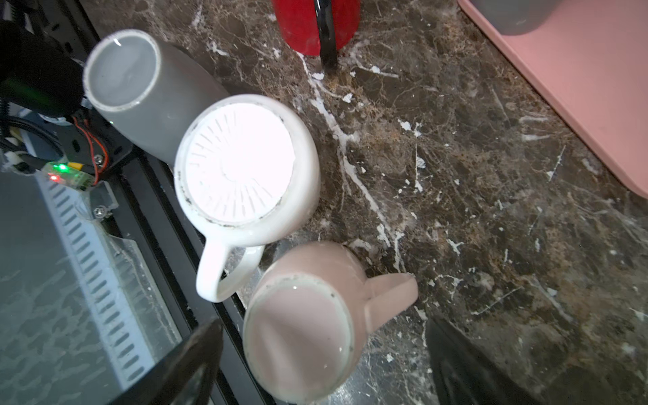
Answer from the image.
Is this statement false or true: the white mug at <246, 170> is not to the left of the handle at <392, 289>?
false
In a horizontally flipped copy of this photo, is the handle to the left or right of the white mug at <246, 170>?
left
